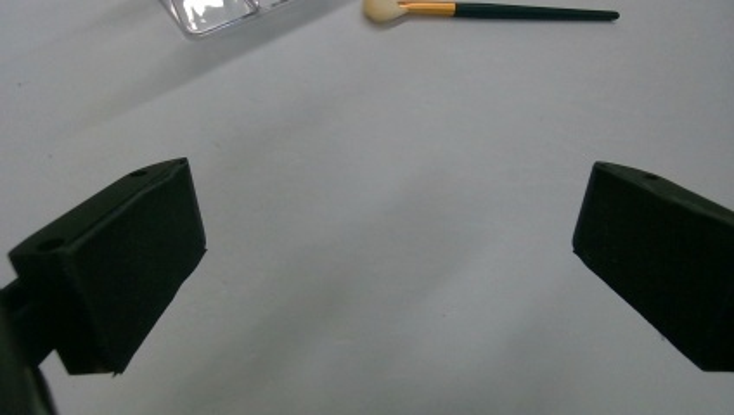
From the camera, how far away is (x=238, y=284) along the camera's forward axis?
0.15 meters

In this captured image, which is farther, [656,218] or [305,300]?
[305,300]

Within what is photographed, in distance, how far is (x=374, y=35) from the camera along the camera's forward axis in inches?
8.82

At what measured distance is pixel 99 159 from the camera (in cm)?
17.5

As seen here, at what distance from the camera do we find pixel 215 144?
0.602 feet

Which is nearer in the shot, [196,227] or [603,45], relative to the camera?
[196,227]

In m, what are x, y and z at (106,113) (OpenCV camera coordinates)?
(-0.130, -0.047, 0.186)

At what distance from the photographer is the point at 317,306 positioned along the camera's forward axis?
0.506 feet

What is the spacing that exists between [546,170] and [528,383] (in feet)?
0.34

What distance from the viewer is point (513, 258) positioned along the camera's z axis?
0.558ft

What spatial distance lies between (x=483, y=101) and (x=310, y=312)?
0.15m

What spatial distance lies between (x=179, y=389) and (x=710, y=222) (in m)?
0.16

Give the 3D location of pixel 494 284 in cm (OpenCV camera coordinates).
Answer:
(5.6, 3.4, 16.4)

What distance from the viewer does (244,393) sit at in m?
0.14

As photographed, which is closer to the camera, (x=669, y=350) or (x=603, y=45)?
(x=669, y=350)

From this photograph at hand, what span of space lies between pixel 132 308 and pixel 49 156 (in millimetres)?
157

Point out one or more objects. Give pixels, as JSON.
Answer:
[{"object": "organiser", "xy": [212, 14]}, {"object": "brush", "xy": [494, 11]}]

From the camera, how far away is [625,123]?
21.0 centimetres
